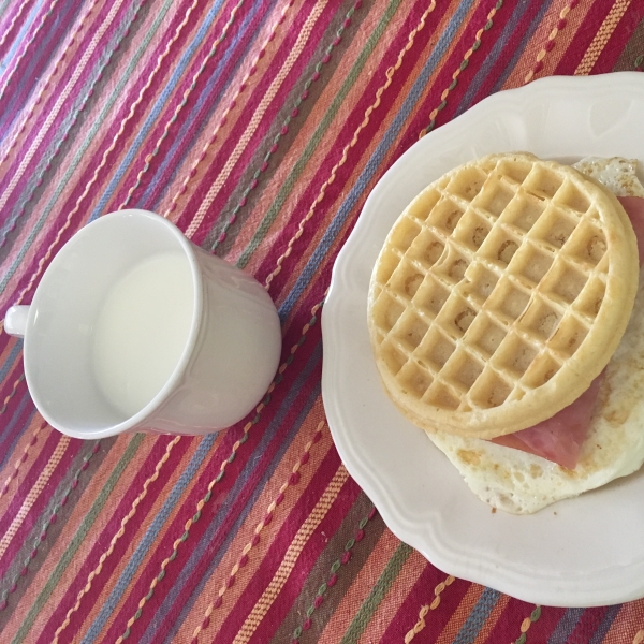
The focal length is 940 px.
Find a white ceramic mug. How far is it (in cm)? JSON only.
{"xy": [144, 333], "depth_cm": 34.9}
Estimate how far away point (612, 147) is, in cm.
32.7
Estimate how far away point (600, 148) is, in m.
0.33
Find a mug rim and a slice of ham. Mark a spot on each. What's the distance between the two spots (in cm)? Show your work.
Mug rim: at (186, 352), depth ≈ 32.3 cm
Slice of ham: at (558, 430), depth ≈ 31.4 cm
Gap across the image ≈ 12.8 cm
Depth gap = 32.3 - 31.4 = 0.9 cm
Total distance = √(gap across the image² + depth gap²) = √(12.8² + 0.9²) = 12.8 cm
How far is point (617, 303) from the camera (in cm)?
30.5
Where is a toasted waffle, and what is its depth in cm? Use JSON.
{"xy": [501, 295], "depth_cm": 33.0}
